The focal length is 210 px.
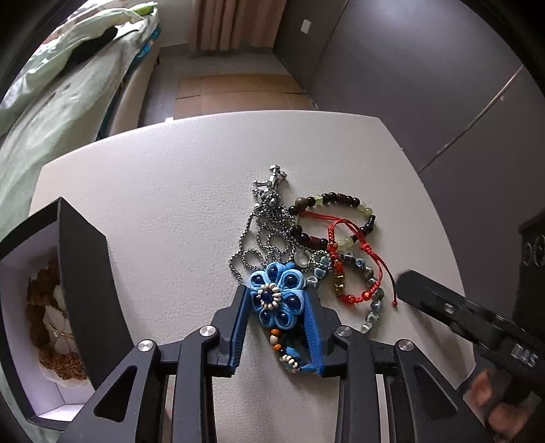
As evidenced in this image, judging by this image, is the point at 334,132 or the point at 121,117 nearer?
the point at 334,132

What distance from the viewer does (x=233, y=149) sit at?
163mm

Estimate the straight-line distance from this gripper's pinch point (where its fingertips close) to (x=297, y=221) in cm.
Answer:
5.2

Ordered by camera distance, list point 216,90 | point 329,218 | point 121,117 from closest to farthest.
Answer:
point 329,218 → point 121,117 → point 216,90

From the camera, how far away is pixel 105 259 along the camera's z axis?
10.5cm

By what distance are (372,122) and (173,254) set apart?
0.887ft

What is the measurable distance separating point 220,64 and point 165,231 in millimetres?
1374

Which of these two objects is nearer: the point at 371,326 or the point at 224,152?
the point at 371,326

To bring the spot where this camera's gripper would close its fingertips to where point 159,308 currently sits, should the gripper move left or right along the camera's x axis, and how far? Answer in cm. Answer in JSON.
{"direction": "left", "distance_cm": 7.1}

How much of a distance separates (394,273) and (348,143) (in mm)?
137

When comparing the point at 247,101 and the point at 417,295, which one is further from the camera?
the point at 247,101

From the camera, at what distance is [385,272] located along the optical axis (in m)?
0.152

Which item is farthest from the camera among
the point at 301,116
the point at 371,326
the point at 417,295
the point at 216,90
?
the point at 216,90

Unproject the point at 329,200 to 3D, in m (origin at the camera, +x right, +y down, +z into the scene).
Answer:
(0.043, -0.029, 0.160)

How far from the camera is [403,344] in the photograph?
6.4 cm

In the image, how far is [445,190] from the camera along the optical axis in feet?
1.401

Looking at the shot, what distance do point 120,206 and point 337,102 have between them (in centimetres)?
93.3

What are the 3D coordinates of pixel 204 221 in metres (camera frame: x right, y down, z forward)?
(-0.047, -0.011, 0.137)

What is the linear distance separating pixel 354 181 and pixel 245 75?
1184 mm

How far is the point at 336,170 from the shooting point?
0.584 feet

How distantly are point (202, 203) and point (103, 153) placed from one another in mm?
122

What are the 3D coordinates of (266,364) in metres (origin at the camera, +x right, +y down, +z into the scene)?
(-0.005, 0.079, 0.113)

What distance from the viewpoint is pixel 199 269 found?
0.413 feet

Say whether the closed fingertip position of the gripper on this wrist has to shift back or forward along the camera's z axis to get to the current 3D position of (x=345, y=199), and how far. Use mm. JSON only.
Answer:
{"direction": "forward", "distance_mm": 32}

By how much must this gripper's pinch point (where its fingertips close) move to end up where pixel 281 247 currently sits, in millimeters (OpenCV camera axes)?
(5, -28, 12)

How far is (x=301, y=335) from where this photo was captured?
0.390 ft

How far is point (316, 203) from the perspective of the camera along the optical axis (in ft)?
0.517
